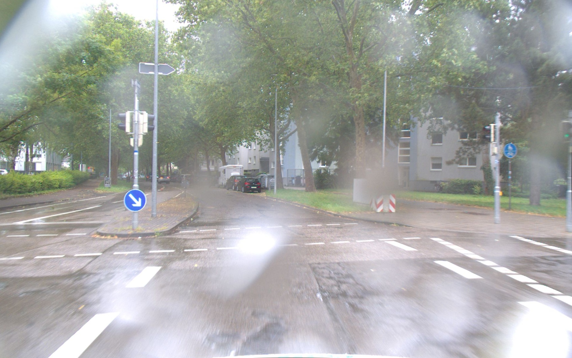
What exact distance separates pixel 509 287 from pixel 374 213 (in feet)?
41.7

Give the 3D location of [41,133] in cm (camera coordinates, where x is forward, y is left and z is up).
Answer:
(3947, 2045, 330)

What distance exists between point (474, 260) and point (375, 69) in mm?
13968

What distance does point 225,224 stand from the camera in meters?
13.9

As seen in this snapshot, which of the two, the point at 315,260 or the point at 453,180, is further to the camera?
the point at 453,180

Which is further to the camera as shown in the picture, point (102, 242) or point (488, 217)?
point (488, 217)

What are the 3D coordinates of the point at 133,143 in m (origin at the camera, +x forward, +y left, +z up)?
(54.98, 18.03, 3.52)

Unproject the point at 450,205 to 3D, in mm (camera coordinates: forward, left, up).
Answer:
(23919, -7916, -1388)

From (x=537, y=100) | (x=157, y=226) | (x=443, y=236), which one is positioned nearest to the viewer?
(x=443, y=236)

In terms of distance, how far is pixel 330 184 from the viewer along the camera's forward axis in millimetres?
48610

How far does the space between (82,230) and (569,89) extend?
18124mm

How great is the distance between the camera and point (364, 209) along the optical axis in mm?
19772

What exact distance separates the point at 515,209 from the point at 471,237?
9.37 meters

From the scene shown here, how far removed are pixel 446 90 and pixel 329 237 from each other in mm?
15142

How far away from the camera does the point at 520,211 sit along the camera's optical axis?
20011 mm

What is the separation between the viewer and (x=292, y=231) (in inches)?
546

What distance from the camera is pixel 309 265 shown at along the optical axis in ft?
27.1

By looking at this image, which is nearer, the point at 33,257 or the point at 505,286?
the point at 505,286

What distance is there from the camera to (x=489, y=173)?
4473cm

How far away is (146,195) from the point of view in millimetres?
13593

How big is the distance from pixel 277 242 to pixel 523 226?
27.5 ft

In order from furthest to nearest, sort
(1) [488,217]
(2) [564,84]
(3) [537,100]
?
(3) [537,100] → (2) [564,84] → (1) [488,217]

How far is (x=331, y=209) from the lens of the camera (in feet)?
67.5
